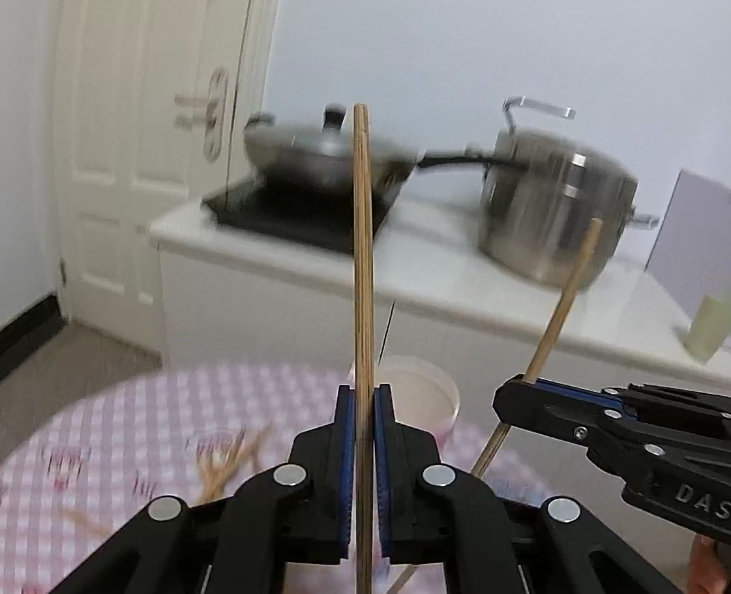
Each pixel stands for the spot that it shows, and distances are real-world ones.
The vector from point column 101, row 188 to point column 553, row 123 has a length of 136.8 centimeters.
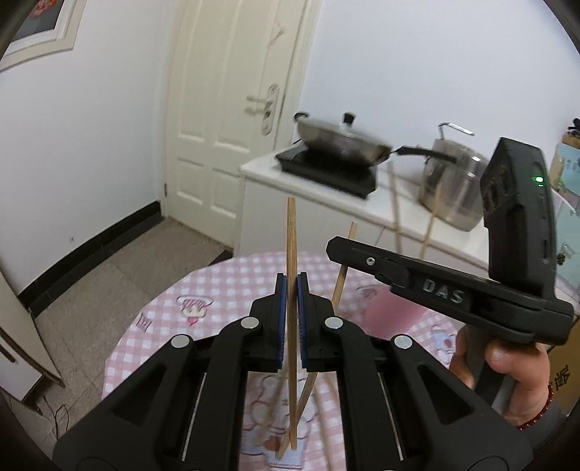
The vector from point column 346, row 355 to point column 141, row 225 has a length of 173.8 centimeters.
